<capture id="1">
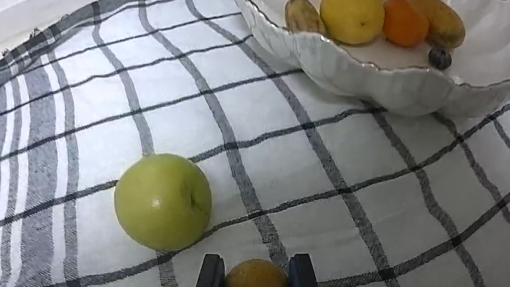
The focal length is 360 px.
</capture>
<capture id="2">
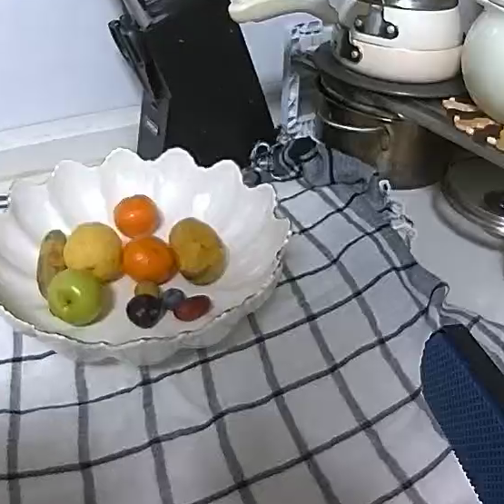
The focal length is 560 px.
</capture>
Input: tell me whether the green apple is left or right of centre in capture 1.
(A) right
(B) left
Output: B
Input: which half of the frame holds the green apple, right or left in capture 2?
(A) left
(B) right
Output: A
